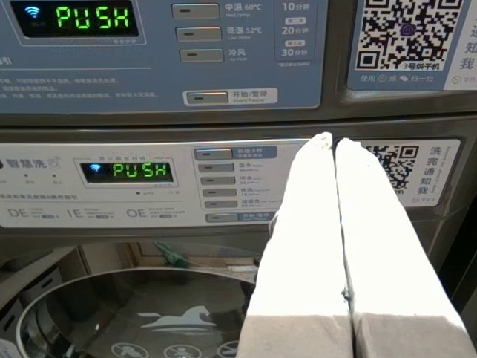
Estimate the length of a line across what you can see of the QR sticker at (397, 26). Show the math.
True size ≈ 6.0 cm
Opposite edges: (361, 25), (454, 29)
Apparent size = √((454 − 361)² + (29 − 25)²) = 93 px
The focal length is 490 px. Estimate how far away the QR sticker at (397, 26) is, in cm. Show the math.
Distance from the camera = focal length × true size / apparent size = 490 × 6.0 / 93 = 31.6 cm
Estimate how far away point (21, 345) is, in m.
0.640
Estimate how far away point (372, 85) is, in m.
0.343
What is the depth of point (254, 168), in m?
0.389
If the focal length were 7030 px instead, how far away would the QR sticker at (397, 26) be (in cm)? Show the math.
Distance from the camera = focal length × true size / apparent size = 7030 × 6.0 / 93 = 453.5 cm
